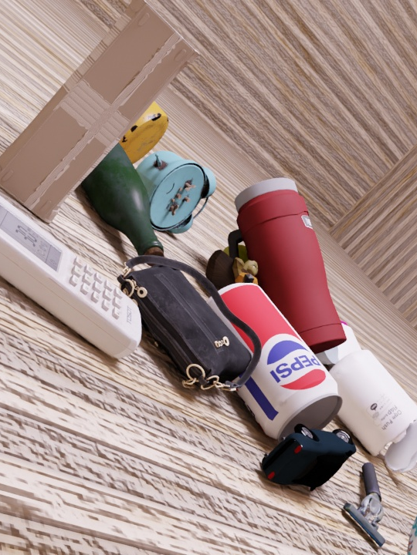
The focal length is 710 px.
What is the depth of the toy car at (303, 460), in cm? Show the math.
Edges: (279, 484), (337, 429)
Real size across the line of sight ≈ 6.1 cm
Size in the image = √((337 − 279)² + (484 − 429)²) = 80 px
Depth = focal length × real size / size in the image = 710 × 6.1 / 80 = 54.1 cm
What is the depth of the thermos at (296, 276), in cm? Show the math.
Edges: (260, 181), (317, 353)
Real size across the line of sight ≈ 21.0 cm
Size in the image = √((317 − 260)² + (353 − 181)²) = 181 px
Depth = focal length × real size / size in the image = 710 × 21.0 / 181 = 82.4 cm
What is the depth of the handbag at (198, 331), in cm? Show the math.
Edges: (142, 255), (235, 390)
Real size across the line of sight ≈ 12.4 cm
Size in the image = √((235 − 142)² + (390 − 255)²) = 164 px
Depth = focal length × real size / size in the image = 710 × 12.4 / 164 = 53.7 cm
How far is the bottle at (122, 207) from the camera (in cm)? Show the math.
Edges: (103, 158), (163, 255)
Real size across the line of sight ≈ 10.9 cm
Size in the image = √((163 − 103)² + (255 − 158)²) = 114 px
Depth = focal length × real size / size in the image = 710 × 10.9 / 114 = 67.9 cm
